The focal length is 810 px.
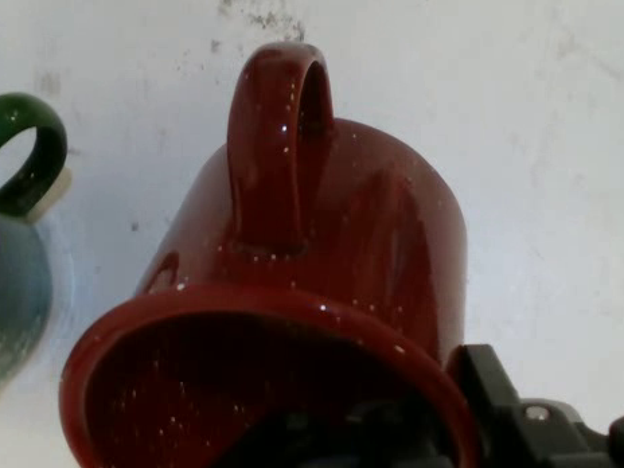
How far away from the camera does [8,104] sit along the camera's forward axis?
0.739ft

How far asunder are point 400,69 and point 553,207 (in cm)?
7.4

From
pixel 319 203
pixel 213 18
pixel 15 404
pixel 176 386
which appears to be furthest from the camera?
pixel 213 18

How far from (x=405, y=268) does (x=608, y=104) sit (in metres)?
0.17

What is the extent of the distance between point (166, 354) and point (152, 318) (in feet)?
0.20

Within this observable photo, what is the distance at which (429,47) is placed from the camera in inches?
11.71

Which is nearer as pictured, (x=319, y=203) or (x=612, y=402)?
(x=319, y=203)

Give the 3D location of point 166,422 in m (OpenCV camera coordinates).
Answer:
(-0.035, 0.046, 0.196)

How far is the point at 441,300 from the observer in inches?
6.59

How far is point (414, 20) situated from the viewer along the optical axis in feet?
0.98

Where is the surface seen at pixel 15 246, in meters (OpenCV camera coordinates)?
(-0.091, 0.004, 0.249)

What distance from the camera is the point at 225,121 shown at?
291mm

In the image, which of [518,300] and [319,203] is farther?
[518,300]

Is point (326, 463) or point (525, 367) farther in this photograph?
point (525, 367)

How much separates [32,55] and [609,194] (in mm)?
211

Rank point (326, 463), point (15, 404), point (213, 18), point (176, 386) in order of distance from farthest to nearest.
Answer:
1. point (213, 18)
2. point (15, 404)
3. point (176, 386)
4. point (326, 463)

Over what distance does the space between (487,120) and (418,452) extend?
192 millimetres

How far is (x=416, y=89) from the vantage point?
0.29 meters

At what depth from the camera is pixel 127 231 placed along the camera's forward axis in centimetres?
28.4

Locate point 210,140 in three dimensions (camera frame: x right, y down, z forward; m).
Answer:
(-0.036, -0.033, 0.289)

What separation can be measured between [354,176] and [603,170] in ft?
0.50

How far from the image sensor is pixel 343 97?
0.963 feet

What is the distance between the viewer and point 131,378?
18.9 cm
